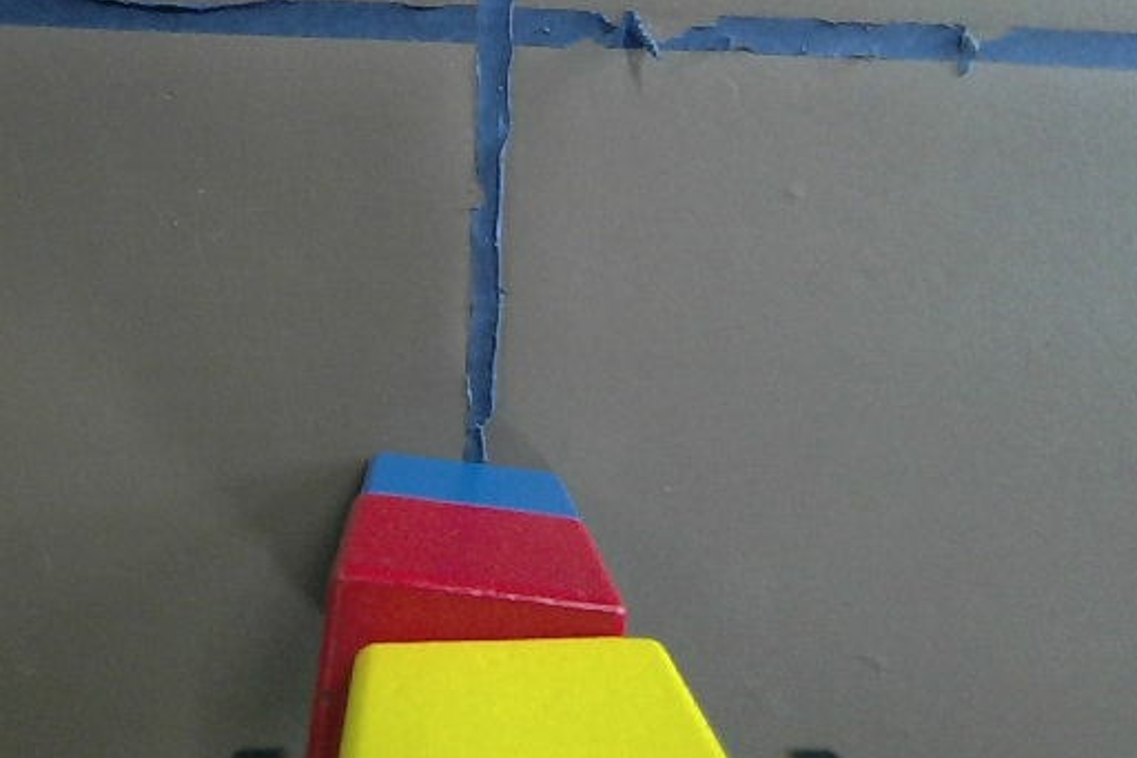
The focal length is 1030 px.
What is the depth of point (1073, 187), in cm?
27.6
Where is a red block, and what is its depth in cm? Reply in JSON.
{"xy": [428, 570], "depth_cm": 19.4}
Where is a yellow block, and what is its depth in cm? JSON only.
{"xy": [404, 681], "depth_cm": 17.2}
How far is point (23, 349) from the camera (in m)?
0.26
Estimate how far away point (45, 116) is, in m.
0.26
